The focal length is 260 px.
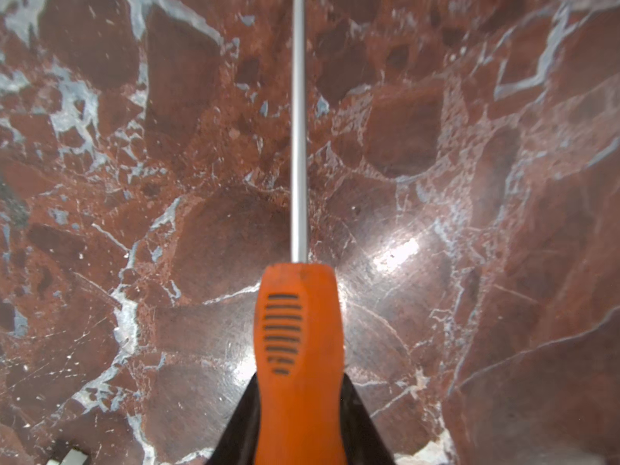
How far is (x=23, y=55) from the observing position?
0.101 m

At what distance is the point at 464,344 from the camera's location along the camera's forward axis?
0.462ft

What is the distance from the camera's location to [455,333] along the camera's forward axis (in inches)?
5.47

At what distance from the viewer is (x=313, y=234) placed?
0.123 meters

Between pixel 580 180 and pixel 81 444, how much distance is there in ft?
1.010

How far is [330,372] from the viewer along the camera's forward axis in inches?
2.48

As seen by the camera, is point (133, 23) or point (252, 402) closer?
point (252, 402)

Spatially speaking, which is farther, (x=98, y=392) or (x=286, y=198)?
(x=98, y=392)

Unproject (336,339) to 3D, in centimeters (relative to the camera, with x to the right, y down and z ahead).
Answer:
(0.6, 2.4, 6.4)

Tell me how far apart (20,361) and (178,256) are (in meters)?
0.122

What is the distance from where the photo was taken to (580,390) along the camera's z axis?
5.88 inches

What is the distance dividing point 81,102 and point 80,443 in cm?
19.7

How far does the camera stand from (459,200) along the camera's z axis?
0.393 ft

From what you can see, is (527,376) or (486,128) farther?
(527,376)

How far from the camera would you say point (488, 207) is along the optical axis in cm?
12.1

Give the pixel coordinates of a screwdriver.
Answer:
(299,322)

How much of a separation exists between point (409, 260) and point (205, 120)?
0.109 m

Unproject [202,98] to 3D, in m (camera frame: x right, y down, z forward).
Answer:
(-0.045, -0.052, 0.107)
